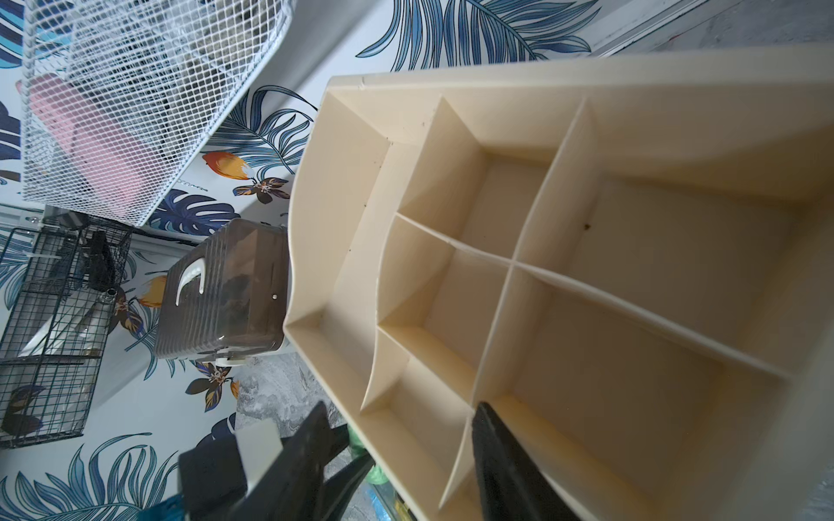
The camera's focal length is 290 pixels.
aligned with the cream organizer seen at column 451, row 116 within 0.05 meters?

No

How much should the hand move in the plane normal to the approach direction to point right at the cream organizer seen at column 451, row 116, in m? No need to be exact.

Right by 0.02 meters; up by 0.08 meters

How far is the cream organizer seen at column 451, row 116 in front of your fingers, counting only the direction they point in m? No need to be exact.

0.07 meters

